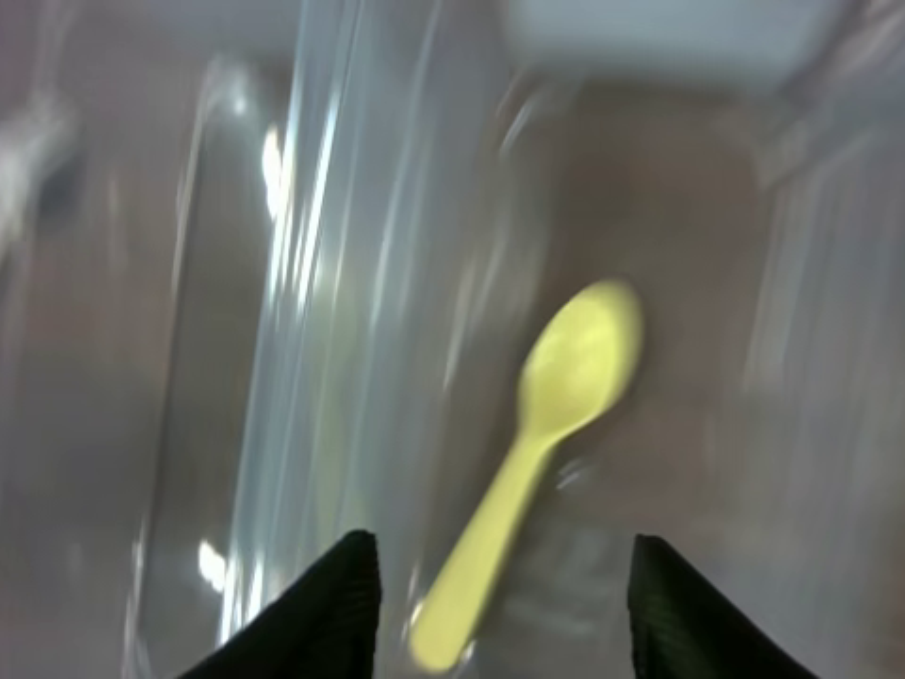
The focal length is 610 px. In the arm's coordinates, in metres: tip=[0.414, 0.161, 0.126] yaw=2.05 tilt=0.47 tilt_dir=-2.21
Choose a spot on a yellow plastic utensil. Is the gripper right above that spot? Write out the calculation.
Yellow plastic utensil: pixel (581, 359)
Where the gripper would land: (583, 430)
Gap right in the image ≈ 0.000 m
Gap up in the image ≈ 0.027 m
Image right, in the arm's axes = (cos(yaw), sin(yaw)) = (cos(2.05), sin(2.05)) = (-0.461, 0.887)
Image up, in the arm's axes = (-sin(yaw), cos(yaw)) = (-0.887, -0.461)
Move = gap right × image right + gap up × image up = 0.000 × (-0.461, 0.887) + 0.027 × (-0.887, -0.461) = (-0.024, -0.012) m
New position = tip + move = (0.414, 0.161) + (-0.024, -0.012) = (0.390, 0.149) m
Distance to move = √((-0.024)² + (-0.012)²) = 0.027 m
Lined up (within 0.02 m)? 0.027 ≥ 0.02, so no
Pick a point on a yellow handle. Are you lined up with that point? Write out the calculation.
Yellow handle: pixel (453, 606)
Where the gripper would land: (583, 430)
Gap right in the image ≈ -0.050 m
Gap up in the image ≈ -0.071 m
Image right, in the arm's axes = (cos(yaw), sin(yaw)) = (cos(2.05), sin(2.05)) = (-0.461, 0.887)
Image up, in the arm's axes = (-sin(yaw), cos(yaw)) = (-0.887, -0.461)
Move = gap right × image right + gap up × image up = -0.050 × (-0.461, 0.887) + (-0.071) × (-0.887, -0.461) = (0.086, -0.012) m
New position = tip + move = (0.414, 0.161) + (0.086, -0.012) = (0.500, 0.149) m
Distance to move = √(0.086² + (-0.012)²) = 0.087 m
Lined up (within 0.02 m)? 0.087 ≥ 0.02, so no
